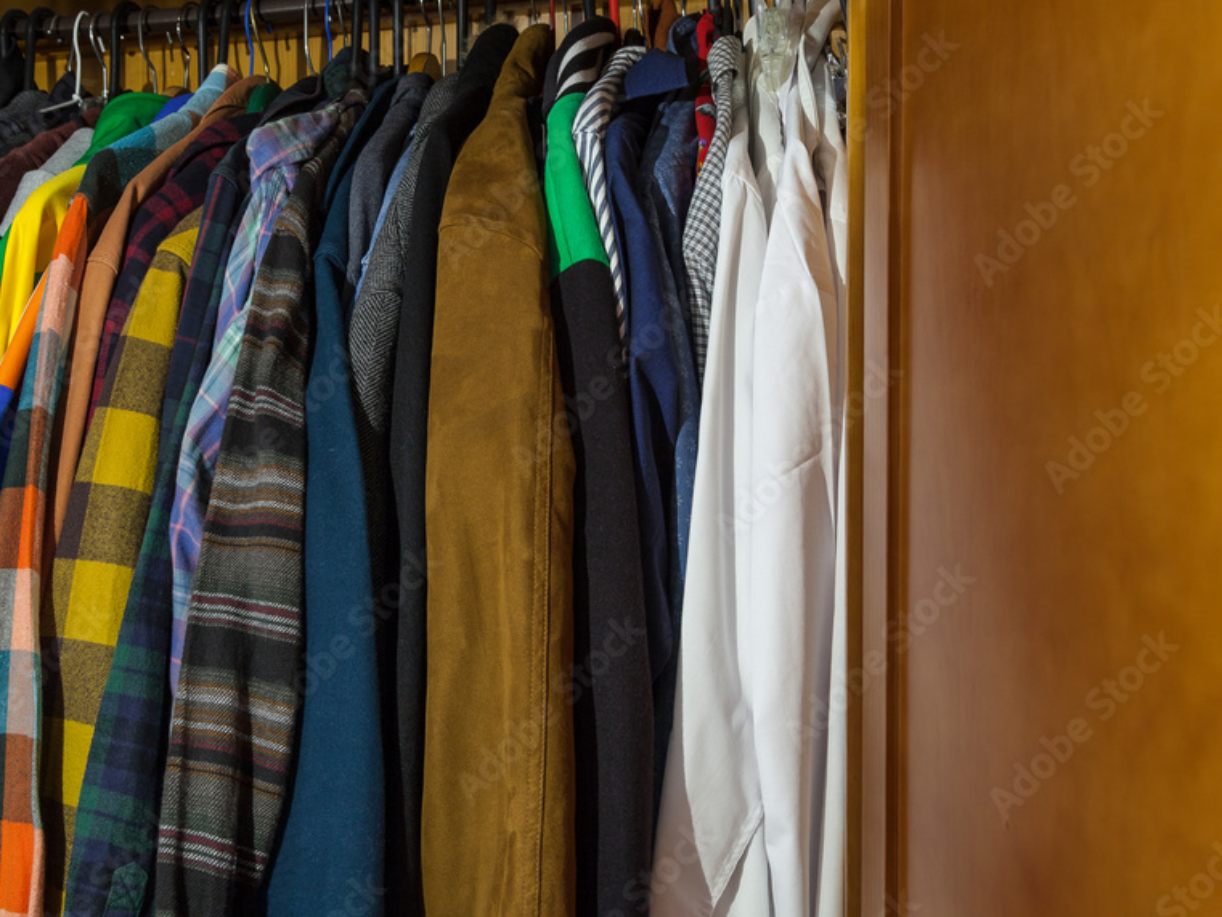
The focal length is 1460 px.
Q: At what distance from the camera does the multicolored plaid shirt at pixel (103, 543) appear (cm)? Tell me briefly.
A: Roughly 98.2 centimeters from the viewpoint.
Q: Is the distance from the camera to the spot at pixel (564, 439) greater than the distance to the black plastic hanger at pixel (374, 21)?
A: no
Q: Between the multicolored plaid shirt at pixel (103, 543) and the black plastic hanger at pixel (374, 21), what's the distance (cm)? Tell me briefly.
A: I get 51.2 centimeters.
